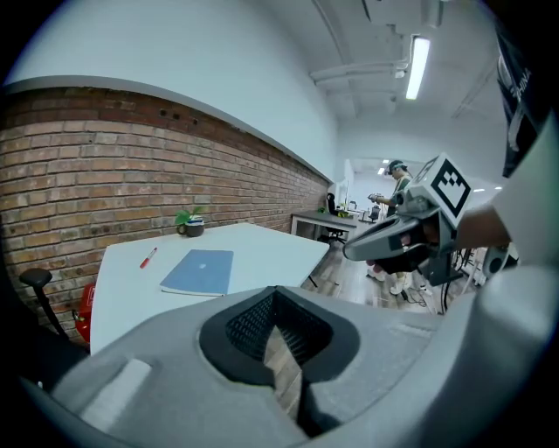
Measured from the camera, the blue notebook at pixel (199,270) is 12.4 inches away.
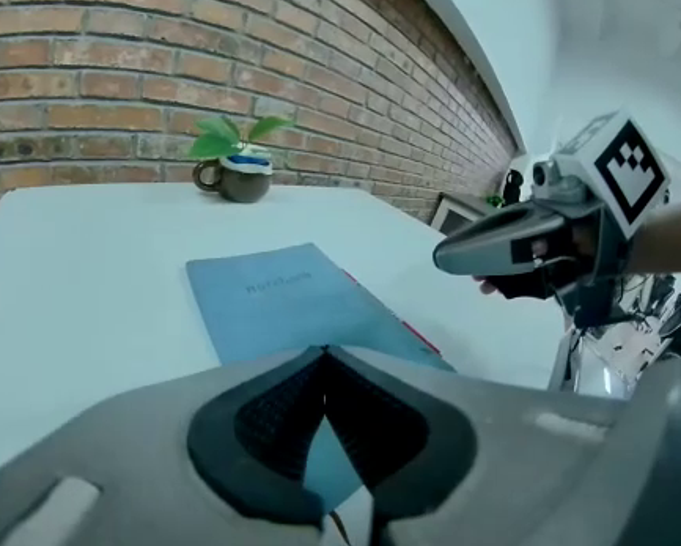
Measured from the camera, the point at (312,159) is 25.2 inches away.
